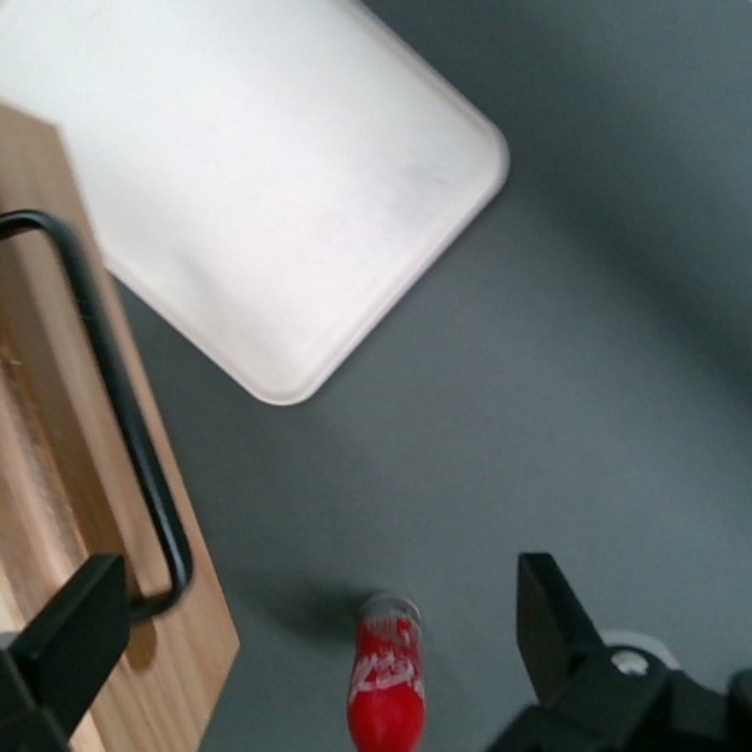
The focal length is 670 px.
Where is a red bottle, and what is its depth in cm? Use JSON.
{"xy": [385, 690], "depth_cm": 43.2}
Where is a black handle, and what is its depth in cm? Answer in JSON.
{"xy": [9, 225], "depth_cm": 23.7}
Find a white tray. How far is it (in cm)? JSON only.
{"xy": [276, 166], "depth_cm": 50.5}
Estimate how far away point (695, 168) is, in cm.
48.8
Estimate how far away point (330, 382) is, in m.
0.53
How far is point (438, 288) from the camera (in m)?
0.51
